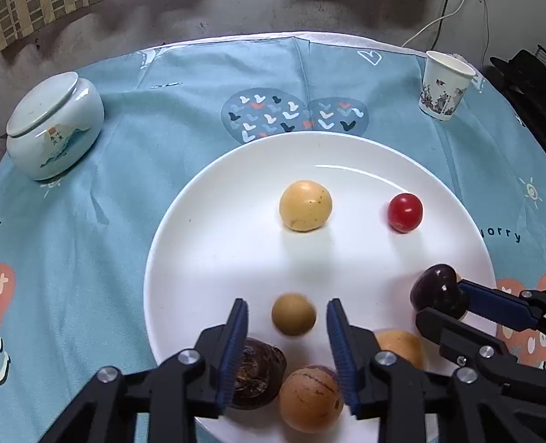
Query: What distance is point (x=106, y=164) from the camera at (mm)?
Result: Roughly 253mm.
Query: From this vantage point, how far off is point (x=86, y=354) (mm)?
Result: Roughly 158mm.
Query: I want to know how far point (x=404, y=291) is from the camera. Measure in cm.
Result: Roughly 18.8cm.
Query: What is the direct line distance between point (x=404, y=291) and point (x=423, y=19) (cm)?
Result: Roughly 105.3cm.
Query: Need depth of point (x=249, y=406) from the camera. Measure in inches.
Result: Roughly 5.1in.
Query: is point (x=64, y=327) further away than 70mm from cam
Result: Yes.
